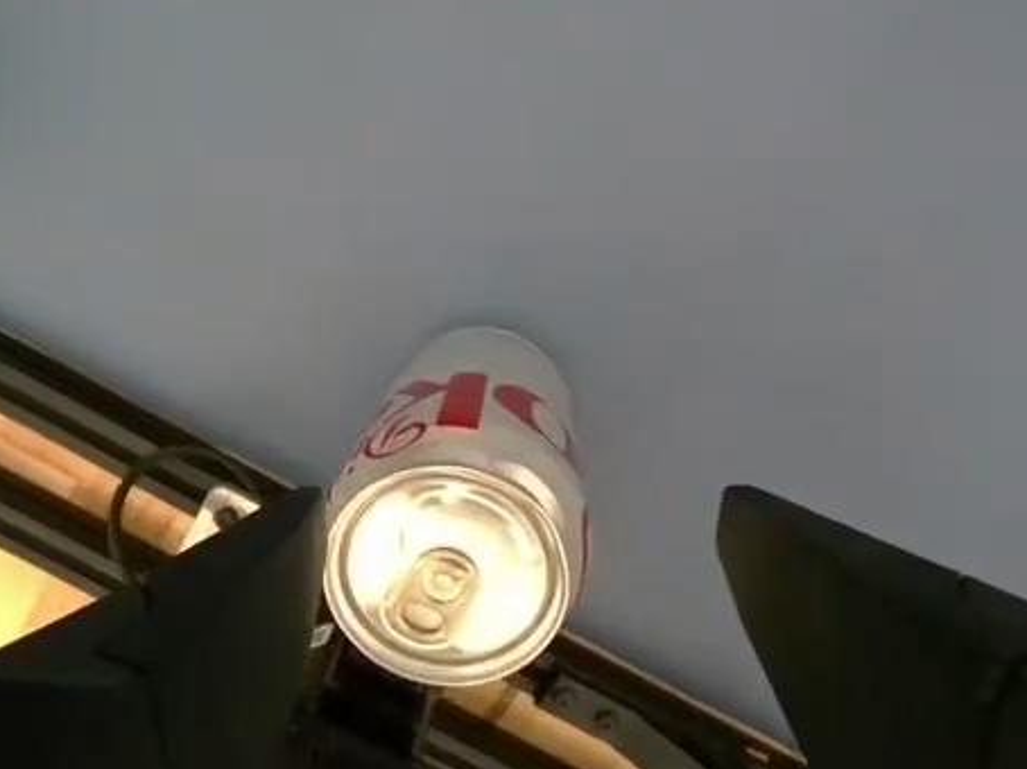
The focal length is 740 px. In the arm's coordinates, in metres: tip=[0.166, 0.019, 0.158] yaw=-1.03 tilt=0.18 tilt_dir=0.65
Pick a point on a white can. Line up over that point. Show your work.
White can: at (455, 505)
Spot straight below the gripper: (510, 455)
Offset right in the picture: about -0.011 m
Offset up in the picture: about -0.009 m
Picture right, in the arm's axes = (cos(yaw), sin(yaw)) = (cos(-1.03), sin(-1.03)) = (0.515, -0.857)
Picture up, in the arm's axes = (-sin(yaw), cos(yaw)) = (0.857, 0.515)
Move = offset right * picture right + offset up * picture up = -0.011 * (0.515, -0.857) + (-0.009) * (0.857, 0.515) = (-0.013, 0.005) m
New position = tip + move = (0.166, 0.019) + (-0.013, 0.005) = (0.153, 0.024) m
Length of the move = sqrt((-0.013)^2 + 0.005^2) = 0.014 m
Lined up to begin with (within 0.02 m)? 0.014 < 0.02, so yes
